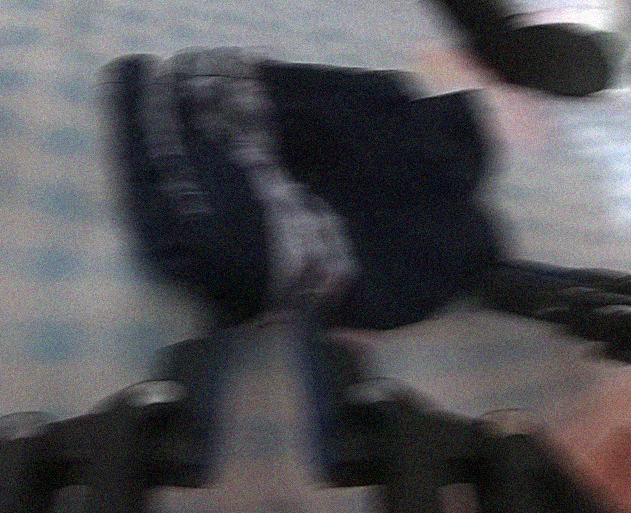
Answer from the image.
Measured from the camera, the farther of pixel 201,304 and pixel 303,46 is pixel 303,46.
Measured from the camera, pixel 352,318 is 162 millimetres away.
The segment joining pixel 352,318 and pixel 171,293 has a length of 66 millimetres.
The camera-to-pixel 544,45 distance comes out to 445 millimetres.
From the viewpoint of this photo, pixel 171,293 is 138 millimetres away.
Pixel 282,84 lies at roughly 168 millimetres from the camera.
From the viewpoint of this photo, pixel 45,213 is 128 millimetres away.
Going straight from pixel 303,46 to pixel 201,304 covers 205 millimetres.
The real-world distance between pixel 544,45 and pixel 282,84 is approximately 447 millimetres.
